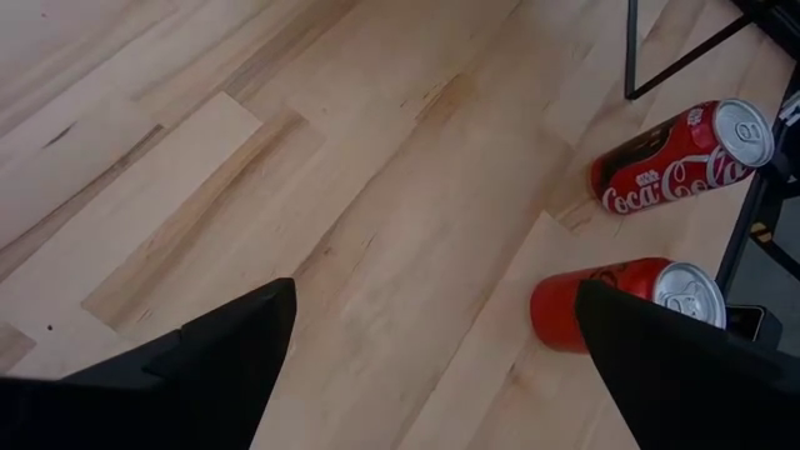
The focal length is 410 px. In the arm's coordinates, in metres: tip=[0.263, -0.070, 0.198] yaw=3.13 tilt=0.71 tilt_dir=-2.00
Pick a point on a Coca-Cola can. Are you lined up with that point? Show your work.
Coca-Cola can: at (698, 154)
Spot straight below the gripper: (326, 330)
Gap right in the image ≈ 0.242 m
Gap up in the image ≈ 0.121 m
Image right, in the arm's axes = (cos(yaw), sin(yaw)) = (cos(3.13), sin(3.13)) = (-1.000, 0.012)
Image up, in the arm's axes = (-sin(yaw), cos(yaw)) = (-0.012, -1.000)
Move = gap right · image right + gap up · image up = 0.242 · (-1.000, 0.012) + 0.121 · (-0.012, -1.000) = (-0.243, -0.118) m
Target = tip + move = (0.263, -0.070) + (-0.243, -0.118) = (0.020, -0.188) m
Length of the move = √((-0.243)² + (-0.118)²) = 0.270 m
Lined up (within 0.02 m)? 0.270 ≥ 0.02, so no
